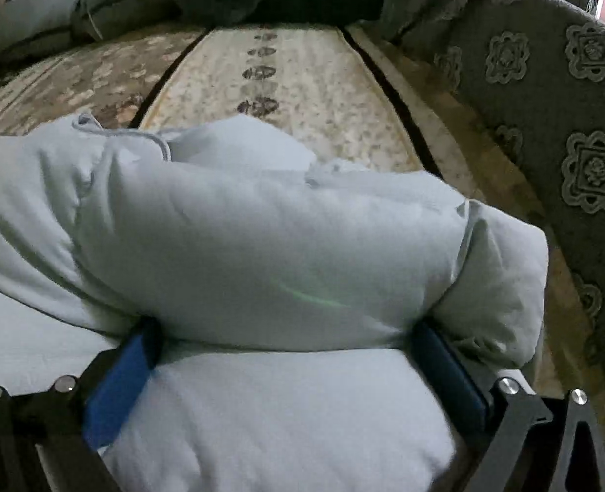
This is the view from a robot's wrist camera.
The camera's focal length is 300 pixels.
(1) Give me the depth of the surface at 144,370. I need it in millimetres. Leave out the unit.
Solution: 88
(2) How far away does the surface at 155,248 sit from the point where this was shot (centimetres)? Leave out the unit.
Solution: 9.0
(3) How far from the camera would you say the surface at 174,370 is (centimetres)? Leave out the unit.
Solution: 9.2
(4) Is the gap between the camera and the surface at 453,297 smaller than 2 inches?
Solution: No.
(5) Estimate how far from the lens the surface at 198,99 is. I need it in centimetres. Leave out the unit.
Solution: 31.6
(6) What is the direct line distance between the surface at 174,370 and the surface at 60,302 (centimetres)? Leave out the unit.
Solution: 5.4
